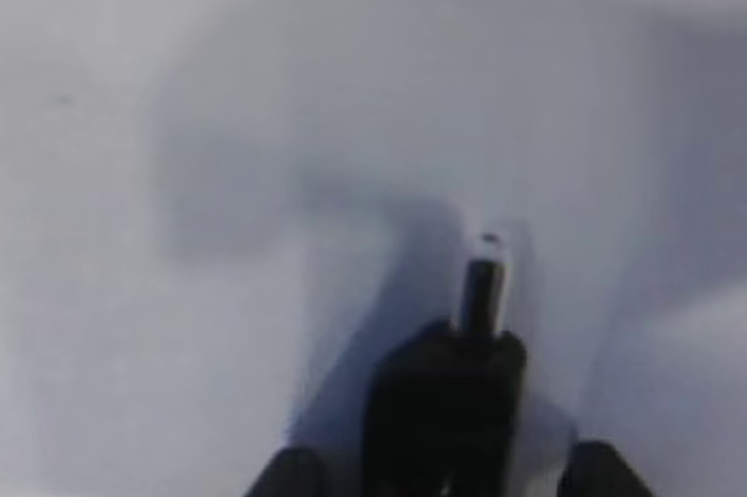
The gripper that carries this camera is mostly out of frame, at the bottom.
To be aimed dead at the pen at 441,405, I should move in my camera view up.
